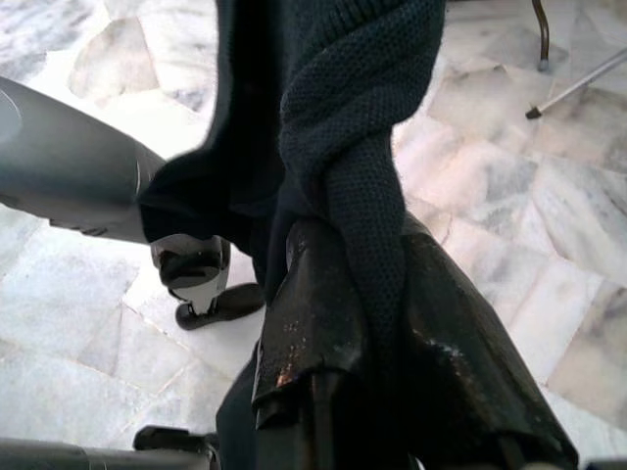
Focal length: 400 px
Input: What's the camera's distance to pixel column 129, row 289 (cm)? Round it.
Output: 84 cm
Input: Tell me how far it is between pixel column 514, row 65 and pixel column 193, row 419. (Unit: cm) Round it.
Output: 124 cm
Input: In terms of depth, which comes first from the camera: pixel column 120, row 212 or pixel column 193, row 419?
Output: pixel column 120, row 212
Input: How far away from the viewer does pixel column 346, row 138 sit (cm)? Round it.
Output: 6 cm
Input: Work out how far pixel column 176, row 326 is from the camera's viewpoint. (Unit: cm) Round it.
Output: 81 cm
